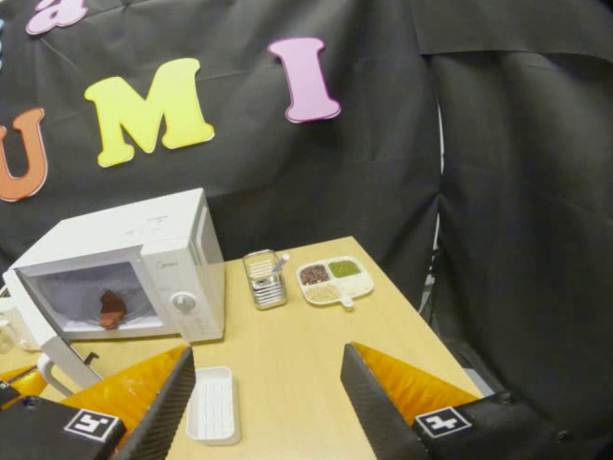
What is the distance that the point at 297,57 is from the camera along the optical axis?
71.4 centimetres

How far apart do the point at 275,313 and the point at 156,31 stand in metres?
0.927

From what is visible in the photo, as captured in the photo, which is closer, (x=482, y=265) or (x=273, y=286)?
(x=273, y=286)

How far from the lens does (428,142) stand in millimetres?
900

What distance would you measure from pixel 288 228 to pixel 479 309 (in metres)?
0.773

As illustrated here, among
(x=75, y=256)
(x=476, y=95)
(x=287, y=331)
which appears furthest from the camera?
(x=476, y=95)

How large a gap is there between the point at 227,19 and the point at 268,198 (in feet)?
2.118

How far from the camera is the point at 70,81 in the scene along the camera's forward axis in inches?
21.56

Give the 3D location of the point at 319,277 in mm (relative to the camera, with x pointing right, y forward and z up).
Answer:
(31, 662, -122)

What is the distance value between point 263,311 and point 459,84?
0.895 metres

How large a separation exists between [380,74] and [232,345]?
917mm

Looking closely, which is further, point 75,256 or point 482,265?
point 482,265

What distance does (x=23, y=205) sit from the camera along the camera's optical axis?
622 millimetres

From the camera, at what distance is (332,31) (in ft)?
2.278

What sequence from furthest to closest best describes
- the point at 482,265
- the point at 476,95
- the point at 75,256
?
the point at 482,265 → the point at 476,95 → the point at 75,256

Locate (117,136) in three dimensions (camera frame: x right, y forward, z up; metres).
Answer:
(-0.526, 0.677, 0.311)

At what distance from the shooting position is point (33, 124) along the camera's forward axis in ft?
1.786

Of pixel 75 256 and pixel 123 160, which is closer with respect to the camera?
pixel 75 256

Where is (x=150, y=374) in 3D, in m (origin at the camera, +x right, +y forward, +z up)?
(-0.063, 0.098, -0.070)

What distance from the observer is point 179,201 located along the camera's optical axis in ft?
1.983

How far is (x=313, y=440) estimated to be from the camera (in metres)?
0.309

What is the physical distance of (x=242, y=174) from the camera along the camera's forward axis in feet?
2.699

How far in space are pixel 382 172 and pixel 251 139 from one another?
0.421 metres
